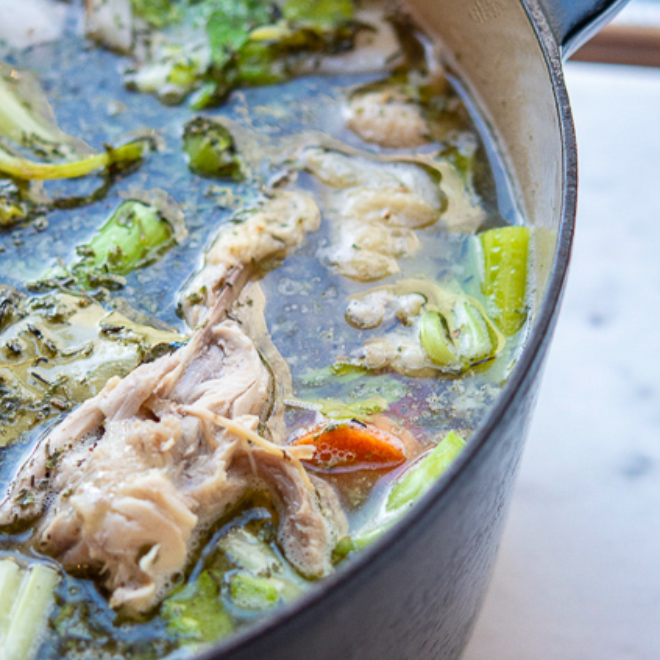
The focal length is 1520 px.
Say which is more distant from the camera: the cooked chicken meat at pixel (x=183, y=443) or the green vegetable piece at pixel (x=53, y=170).
(1) the cooked chicken meat (2) the green vegetable piece

(2)

How far away from the viewer does the leek slice at pixel (x=0, y=624) sit?
(1) 1078 mm (2) 424 mm (3) 1718 mm (4) 676 mm

(2)

Of the spot at (x=408, y=66) and the orange carrot at pixel (x=353, y=447), which has the smaller depth?
(1) the spot at (x=408, y=66) (2) the orange carrot at pixel (x=353, y=447)

(2)

What is the direct line distance between the orange carrot at pixel (x=353, y=447) and the leek slice at pixel (x=0, y=624)?
(1) 221 mm (2) 410 mm (3) 119 mm

(3)

